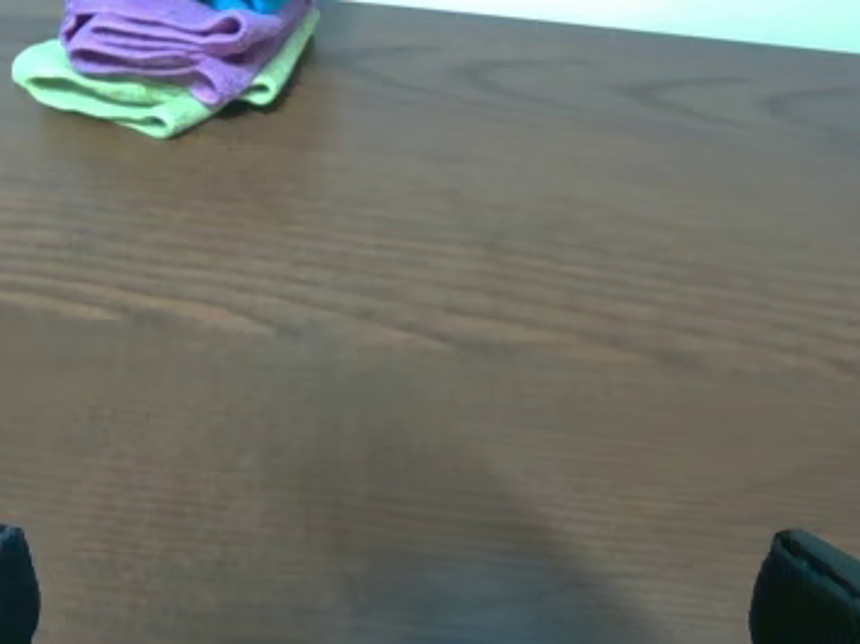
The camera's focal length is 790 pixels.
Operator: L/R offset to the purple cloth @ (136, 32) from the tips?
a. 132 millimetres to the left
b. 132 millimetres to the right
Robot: a
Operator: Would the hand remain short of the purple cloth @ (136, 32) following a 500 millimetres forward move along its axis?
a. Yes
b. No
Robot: b
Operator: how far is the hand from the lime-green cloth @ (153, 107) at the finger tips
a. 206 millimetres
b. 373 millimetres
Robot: b
